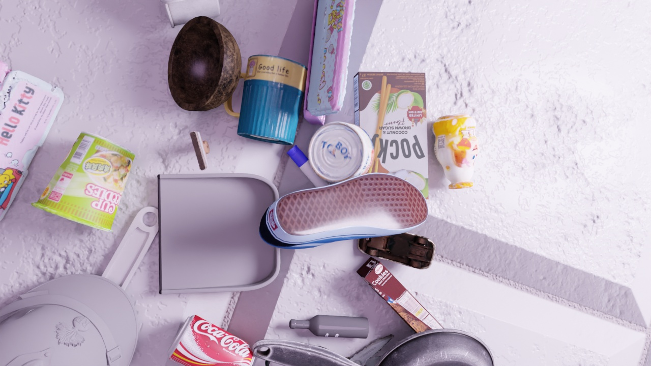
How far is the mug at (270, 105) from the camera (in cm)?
64.3
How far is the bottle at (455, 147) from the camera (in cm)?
68.9
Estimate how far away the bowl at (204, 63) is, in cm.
62.2
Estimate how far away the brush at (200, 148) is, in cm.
59.2
